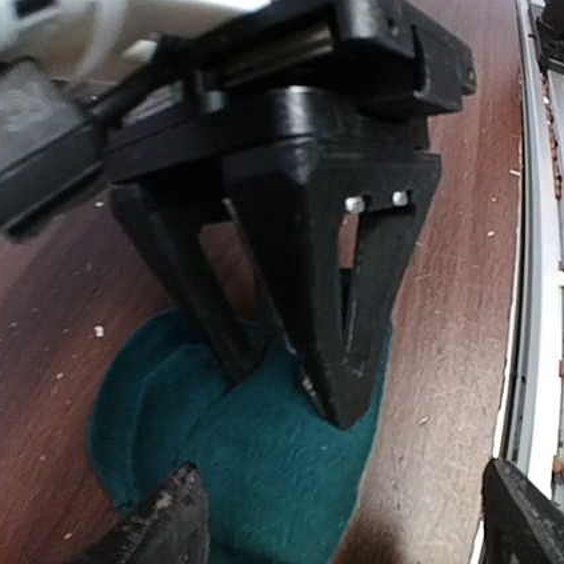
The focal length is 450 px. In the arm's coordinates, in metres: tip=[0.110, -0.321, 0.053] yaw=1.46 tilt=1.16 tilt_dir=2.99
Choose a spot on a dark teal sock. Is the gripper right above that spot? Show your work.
Dark teal sock: at (282, 474)
Where the gripper would land: (340, 495)
Offset right in the picture: about -0.016 m
Offset up in the picture: about 0.004 m
Picture right, in the arm's axes = (cos(yaw), sin(yaw)) = (cos(1.46), sin(1.46)) = (0.111, 0.994)
Picture up, in the arm's axes = (-sin(yaw), cos(yaw)) = (-0.994, 0.111)
Move = offset right * picture right + offset up * picture up = -0.016 * (0.111, 0.994) + 0.004 * (-0.994, 0.111) = (-0.006, -0.015) m
New position = tip + move = (0.110, -0.321) + (-0.006, -0.015) = (0.104, -0.336) m
Distance to move = sqrt((-0.006)^2 + (-0.015)^2) = 0.016 m
Lined up (within 0.02 m)? 0.016 < 0.02, so yes
